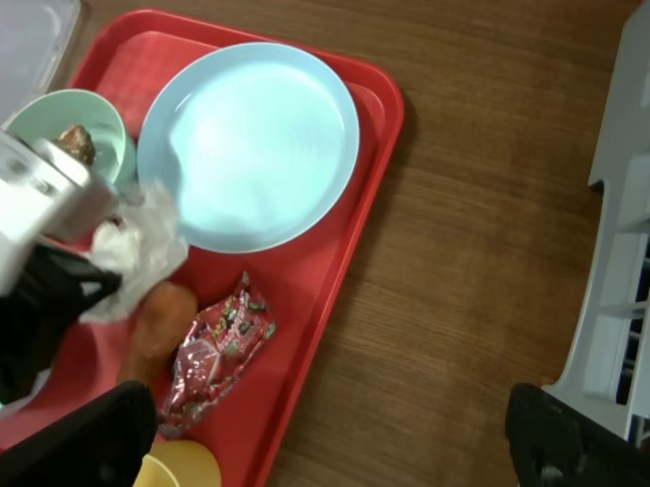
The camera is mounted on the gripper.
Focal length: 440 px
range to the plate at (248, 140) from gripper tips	31.2 cm
